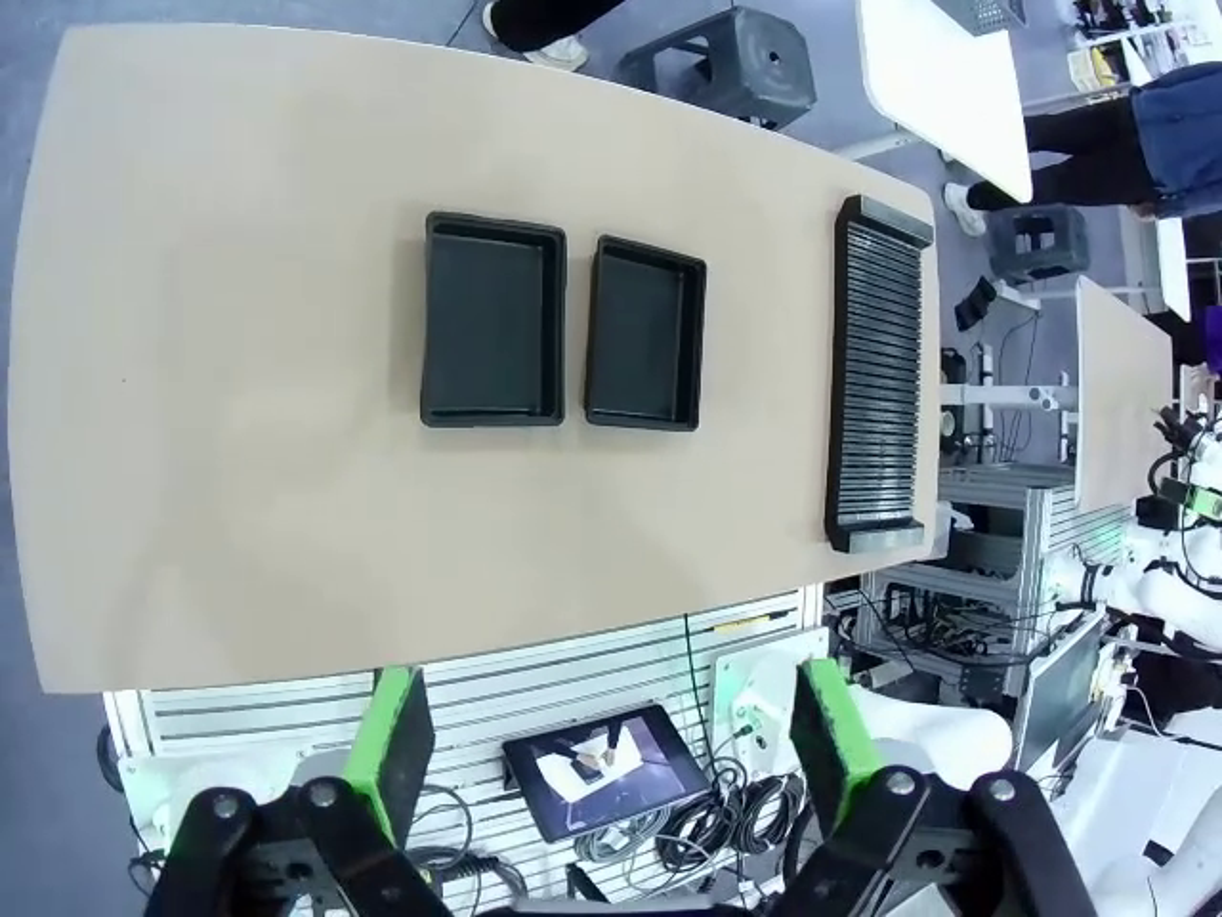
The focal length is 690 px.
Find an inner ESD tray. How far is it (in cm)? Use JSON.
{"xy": [493, 310], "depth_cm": 63.1}
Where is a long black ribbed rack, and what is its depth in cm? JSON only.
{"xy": [881, 239], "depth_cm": 88.6}
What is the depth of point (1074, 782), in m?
1.608
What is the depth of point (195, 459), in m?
0.502
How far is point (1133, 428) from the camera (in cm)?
169.3
